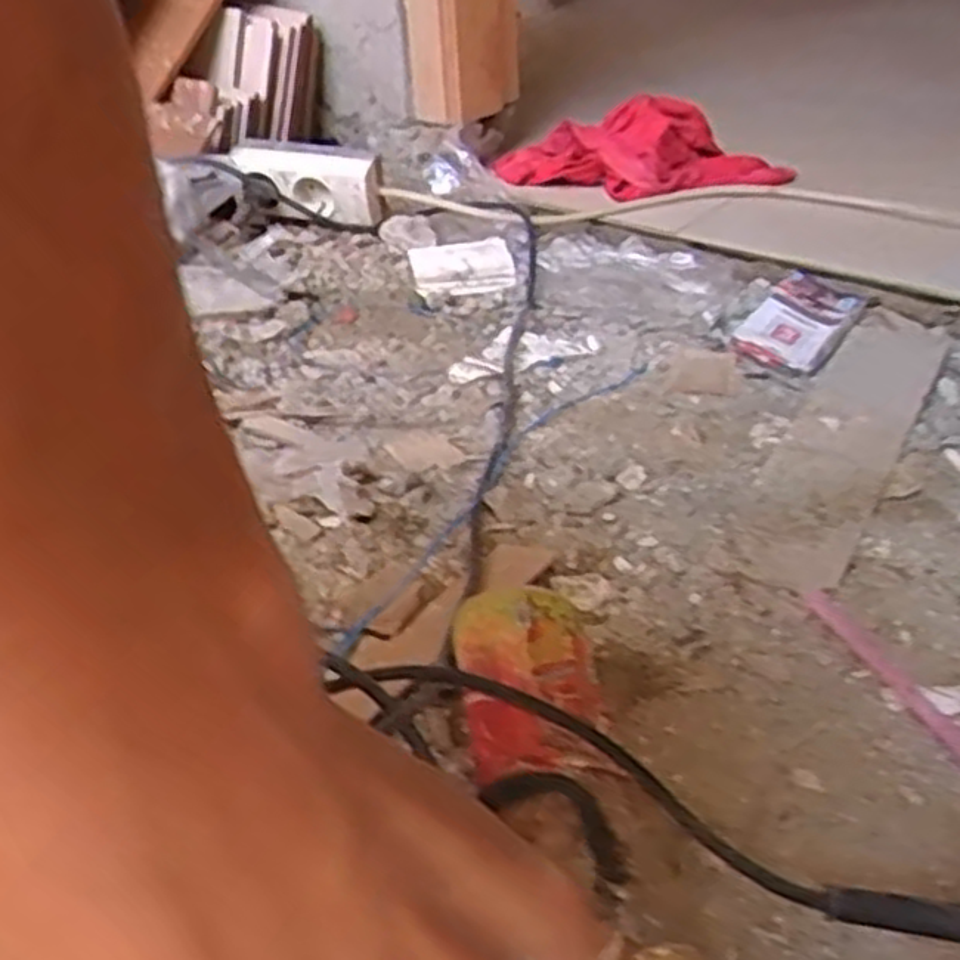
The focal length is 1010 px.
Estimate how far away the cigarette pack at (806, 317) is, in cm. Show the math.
Opposite edges: (823, 282), (761, 364)
True span ≈ 7.7 cm
Span in the image = sqrt((823 - 761)^2 + (364 - 282)^2) = 103 px
Depth = focal length * true span / span in the image = 1010 * 7.7 / 103 = 75.5 cm
